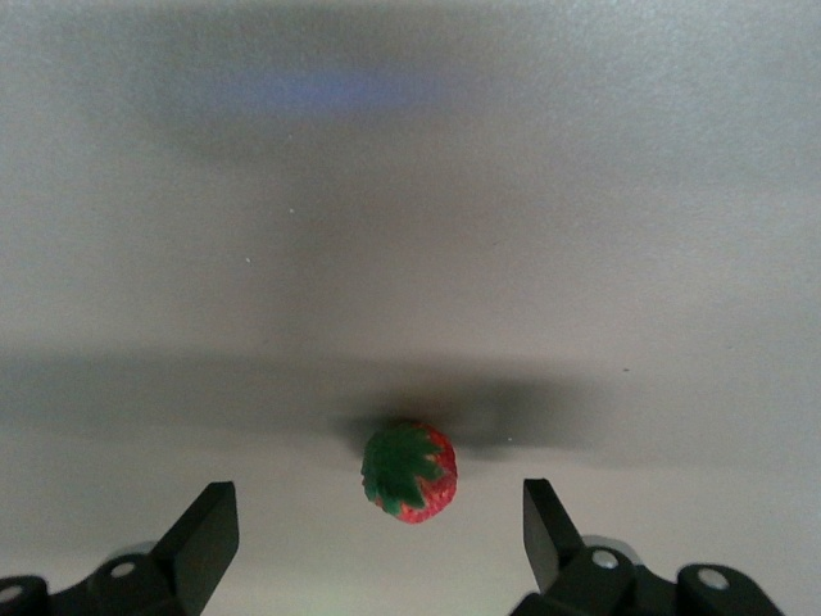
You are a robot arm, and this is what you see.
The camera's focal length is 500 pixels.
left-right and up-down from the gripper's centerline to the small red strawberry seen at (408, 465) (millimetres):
9 right and 11 up
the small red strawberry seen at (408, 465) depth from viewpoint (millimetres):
159
